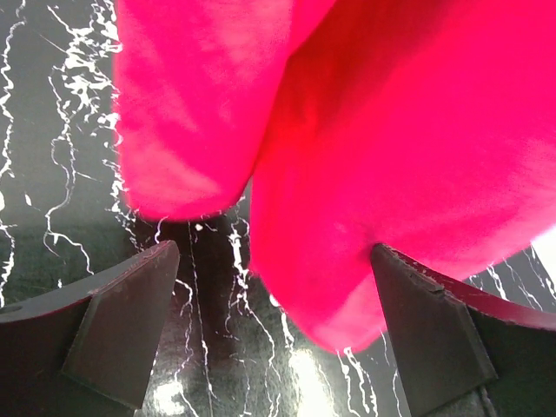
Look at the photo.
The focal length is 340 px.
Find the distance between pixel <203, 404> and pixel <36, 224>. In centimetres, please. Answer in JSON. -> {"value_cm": 19.8}
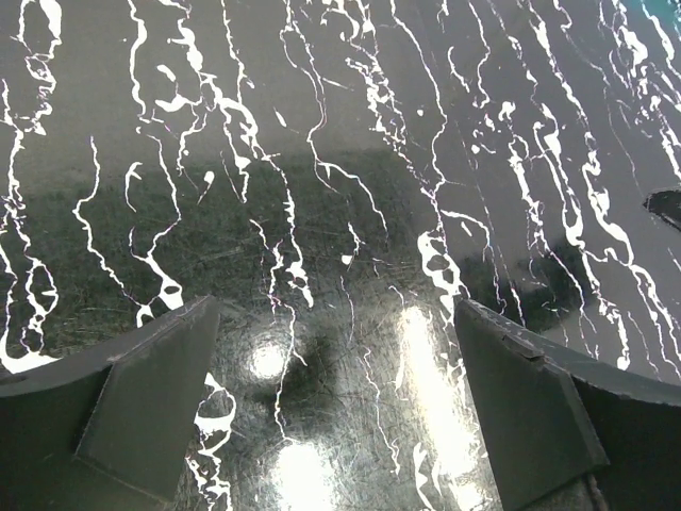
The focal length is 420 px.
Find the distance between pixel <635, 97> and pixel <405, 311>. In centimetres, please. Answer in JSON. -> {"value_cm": 33.1}
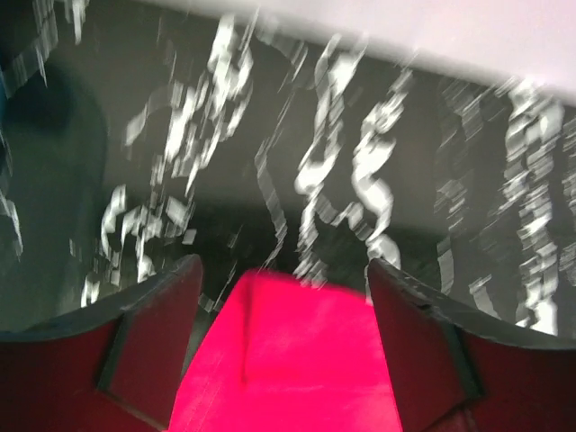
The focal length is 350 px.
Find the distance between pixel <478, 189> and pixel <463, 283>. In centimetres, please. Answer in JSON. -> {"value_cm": 6.9}
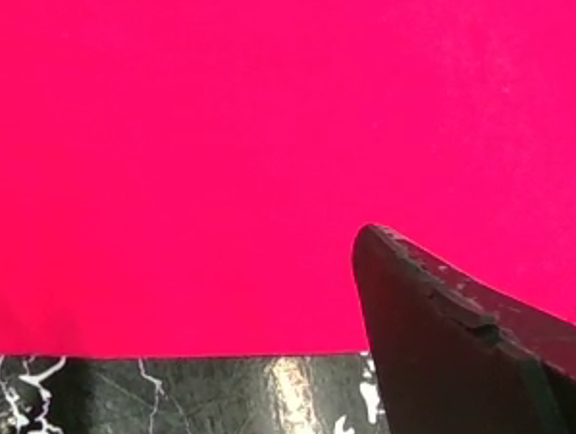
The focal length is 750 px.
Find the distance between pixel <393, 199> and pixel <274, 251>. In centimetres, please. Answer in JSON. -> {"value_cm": 6.4}
